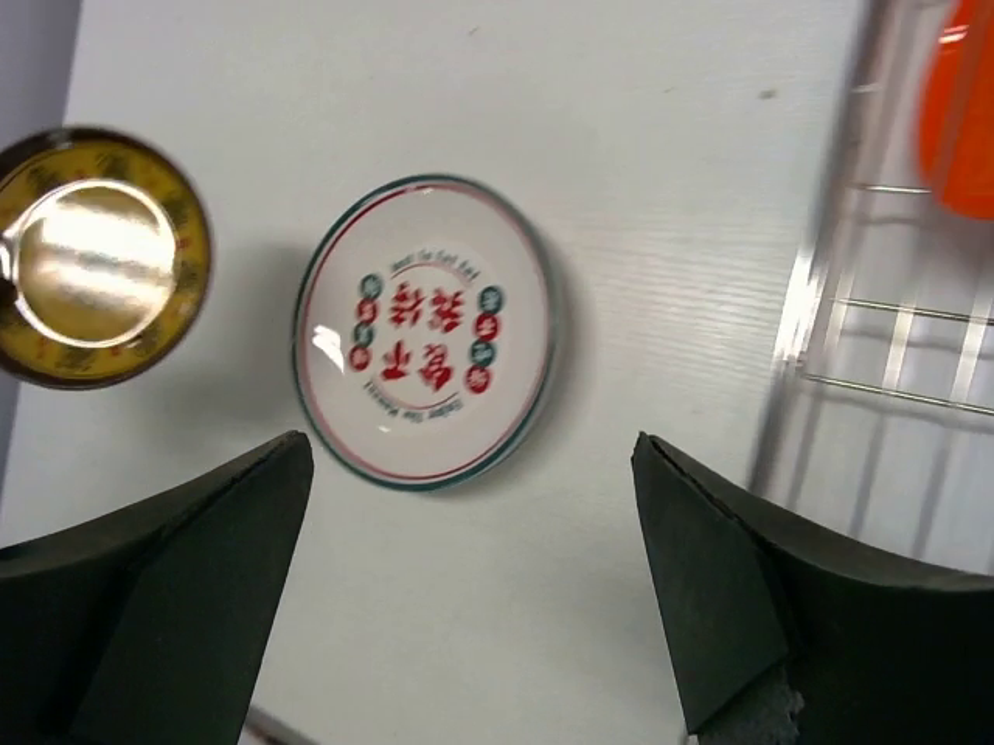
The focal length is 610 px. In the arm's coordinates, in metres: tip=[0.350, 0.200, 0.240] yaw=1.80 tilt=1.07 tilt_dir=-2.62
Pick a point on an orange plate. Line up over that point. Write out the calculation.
Orange plate: at (962, 93)
Where the gripper would land: (667, 449)
Offset right in the image ≈ 0.136 m
Offset up in the image ≈ 0.148 m
Image right, in the arm's axes = (cos(yaw), sin(yaw)) = (cos(1.80), sin(1.80)) = (-0.227, 0.974)
Image up, in the arm's axes = (-sin(yaw), cos(yaw)) = (-0.974, -0.227)
Move = offset right · image right + offset up · image up = 0.136 · (-0.227, 0.974) + 0.148 · (-0.974, -0.227) = (-0.175, 0.099) m
Goal = tip + move = (0.350, 0.200) + (-0.175, 0.099) = (0.175, 0.299) m
Length of the move = √((-0.175)² + 0.099²) = 0.201 m
Lined up to begin with (within 0.02 m)? 0.201 ≥ 0.02, so no
